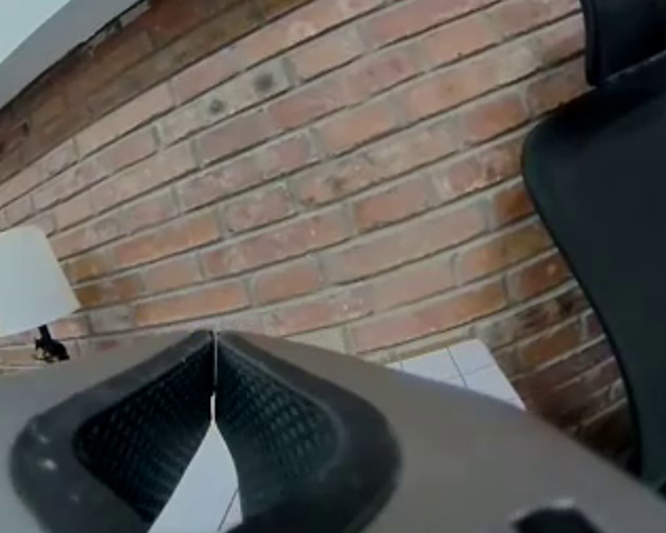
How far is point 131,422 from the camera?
0.202 feet

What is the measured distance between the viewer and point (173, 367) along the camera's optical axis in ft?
0.25

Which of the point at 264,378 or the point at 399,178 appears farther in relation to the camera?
the point at 399,178

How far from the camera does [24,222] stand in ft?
1.60

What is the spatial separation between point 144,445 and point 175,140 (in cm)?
48.8

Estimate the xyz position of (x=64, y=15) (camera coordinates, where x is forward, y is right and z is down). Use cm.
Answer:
(26.2, -38.4, -37.1)

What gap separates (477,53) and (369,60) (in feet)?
0.52

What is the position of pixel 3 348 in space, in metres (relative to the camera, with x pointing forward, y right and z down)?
(0.594, -0.861, 0.305)

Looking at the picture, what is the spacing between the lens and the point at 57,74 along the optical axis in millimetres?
395

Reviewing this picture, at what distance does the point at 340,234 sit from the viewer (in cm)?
47.4

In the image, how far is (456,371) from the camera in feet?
1.41

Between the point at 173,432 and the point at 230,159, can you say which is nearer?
the point at 173,432

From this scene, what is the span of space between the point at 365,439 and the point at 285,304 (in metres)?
0.45

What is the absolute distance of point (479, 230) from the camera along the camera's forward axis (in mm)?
469

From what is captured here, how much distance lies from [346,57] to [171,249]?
412mm

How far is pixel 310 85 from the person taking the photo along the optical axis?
416 millimetres

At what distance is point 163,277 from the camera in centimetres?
50.2

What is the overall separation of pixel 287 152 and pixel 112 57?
0.38 meters

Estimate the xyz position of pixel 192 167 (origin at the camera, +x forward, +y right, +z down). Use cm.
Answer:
(44.9, -21.5, -15.2)

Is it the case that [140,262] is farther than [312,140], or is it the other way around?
[140,262]

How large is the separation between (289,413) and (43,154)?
72.5 centimetres
